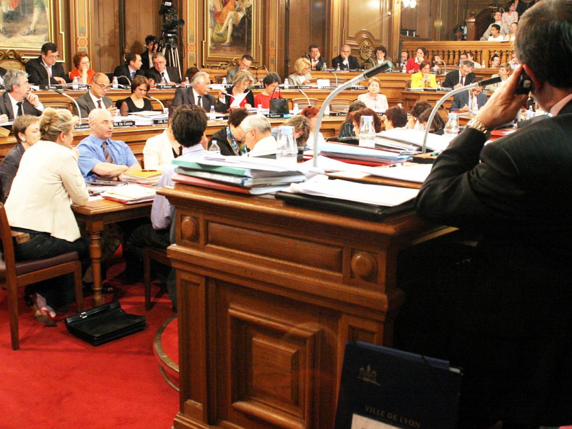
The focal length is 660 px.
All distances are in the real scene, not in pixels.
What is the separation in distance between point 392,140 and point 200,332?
3.59ft

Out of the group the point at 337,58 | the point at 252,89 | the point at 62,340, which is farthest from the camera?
the point at 337,58

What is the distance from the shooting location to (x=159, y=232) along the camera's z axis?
143 inches

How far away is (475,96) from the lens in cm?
734

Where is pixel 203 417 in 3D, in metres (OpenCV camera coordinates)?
(-0.25, 0.63, 2.06)

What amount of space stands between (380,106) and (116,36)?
4568 millimetres

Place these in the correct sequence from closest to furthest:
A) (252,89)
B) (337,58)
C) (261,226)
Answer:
(261,226) < (252,89) < (337,58)

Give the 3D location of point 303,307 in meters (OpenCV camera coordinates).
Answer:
(0.05, 0.25, 1.80)

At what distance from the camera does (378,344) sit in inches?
64.7

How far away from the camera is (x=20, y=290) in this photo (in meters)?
4.11

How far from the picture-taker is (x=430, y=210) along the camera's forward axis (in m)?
1.49

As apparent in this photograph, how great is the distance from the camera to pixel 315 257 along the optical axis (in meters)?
1.73

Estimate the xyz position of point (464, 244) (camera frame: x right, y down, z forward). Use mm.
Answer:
(566, 96, 2079)

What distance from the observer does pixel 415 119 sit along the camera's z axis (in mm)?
5543

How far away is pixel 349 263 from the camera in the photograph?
1.66 m

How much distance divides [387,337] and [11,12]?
868 cm

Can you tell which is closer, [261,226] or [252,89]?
[261,226]

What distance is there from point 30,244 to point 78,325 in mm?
473

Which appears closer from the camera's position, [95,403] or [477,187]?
[477,187]

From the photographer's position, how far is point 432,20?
1638cm

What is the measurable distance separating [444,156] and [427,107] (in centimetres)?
407

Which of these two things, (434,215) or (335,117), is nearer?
(434,215)

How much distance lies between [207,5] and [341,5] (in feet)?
11.6
